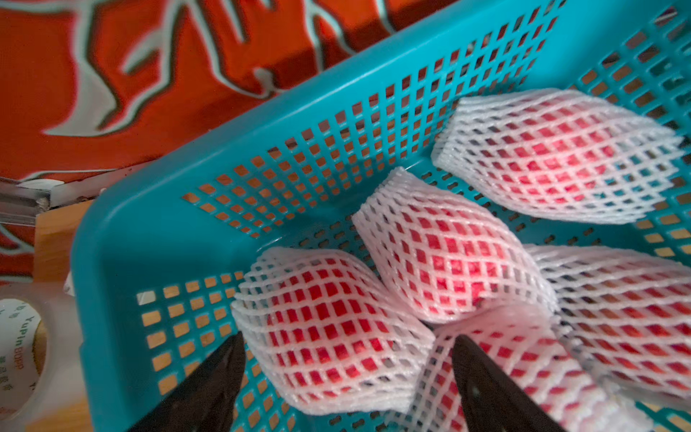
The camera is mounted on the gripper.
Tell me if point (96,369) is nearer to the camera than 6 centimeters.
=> nope
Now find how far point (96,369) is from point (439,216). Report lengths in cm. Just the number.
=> 17.4
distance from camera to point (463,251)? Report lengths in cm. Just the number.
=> 12.9
